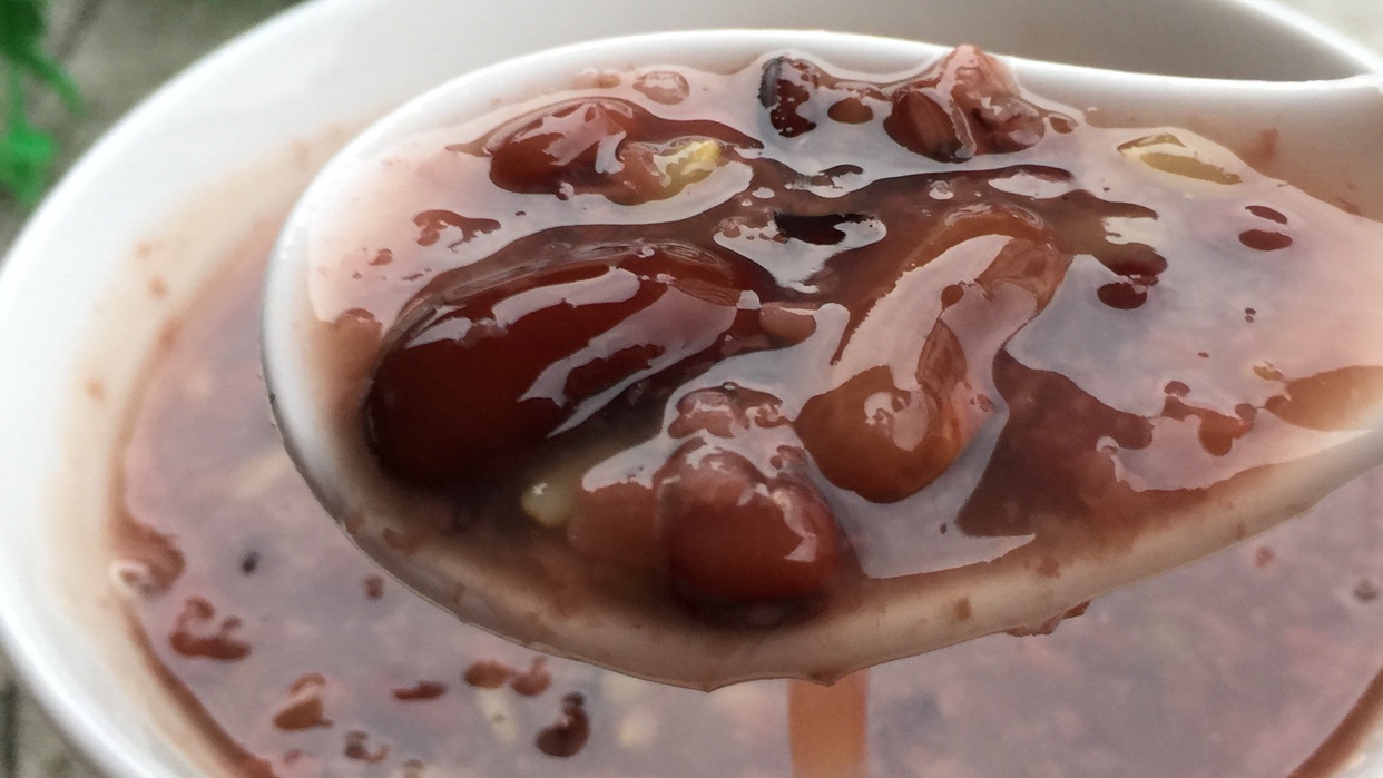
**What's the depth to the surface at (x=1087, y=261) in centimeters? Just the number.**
12.3

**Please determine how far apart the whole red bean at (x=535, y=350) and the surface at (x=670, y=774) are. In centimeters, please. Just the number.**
2.4

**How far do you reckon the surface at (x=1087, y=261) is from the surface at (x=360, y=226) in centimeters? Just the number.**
3.1

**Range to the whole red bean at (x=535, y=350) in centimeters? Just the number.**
11.5

